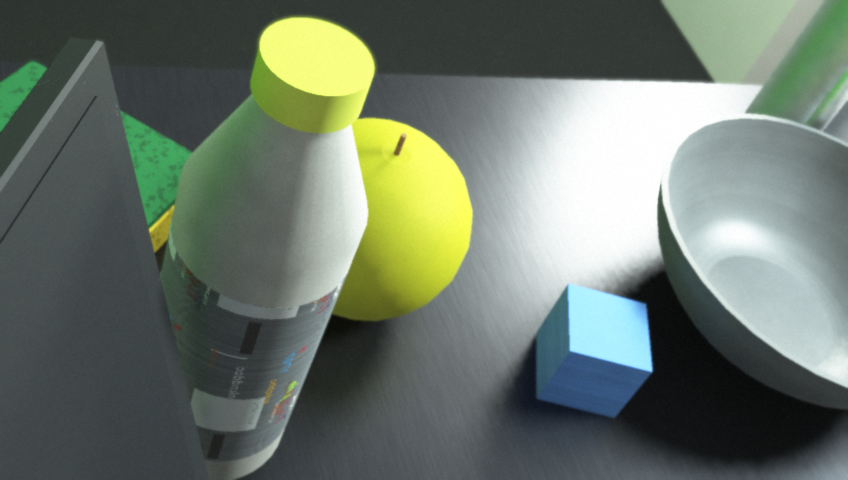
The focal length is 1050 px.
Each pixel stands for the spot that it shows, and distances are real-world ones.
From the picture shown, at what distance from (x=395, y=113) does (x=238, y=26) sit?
1495 millimetres

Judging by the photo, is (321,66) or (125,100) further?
(125,100)

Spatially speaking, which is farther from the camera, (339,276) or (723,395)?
(723,395)

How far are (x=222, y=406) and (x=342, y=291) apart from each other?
79 mm

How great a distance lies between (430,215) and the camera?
1.310 ft

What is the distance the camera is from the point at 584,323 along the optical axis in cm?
43.4

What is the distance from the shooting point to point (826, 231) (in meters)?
0.554

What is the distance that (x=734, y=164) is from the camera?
54.5 cm

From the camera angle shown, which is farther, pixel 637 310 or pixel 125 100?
pixel 125 100

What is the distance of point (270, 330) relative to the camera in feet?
1.023

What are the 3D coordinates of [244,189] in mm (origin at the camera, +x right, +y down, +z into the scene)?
(-48, -13, 282)

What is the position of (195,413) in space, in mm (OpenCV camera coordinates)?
(-75, 57, 346)

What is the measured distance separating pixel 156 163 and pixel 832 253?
0.347 meters

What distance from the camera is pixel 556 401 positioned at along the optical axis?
448 mm

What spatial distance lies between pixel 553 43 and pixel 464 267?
1827 millimetres

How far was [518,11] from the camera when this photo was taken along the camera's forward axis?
2.281 metres

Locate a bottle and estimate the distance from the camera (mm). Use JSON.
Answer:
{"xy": [267, 239], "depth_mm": 286}

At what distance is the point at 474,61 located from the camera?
2.114 m
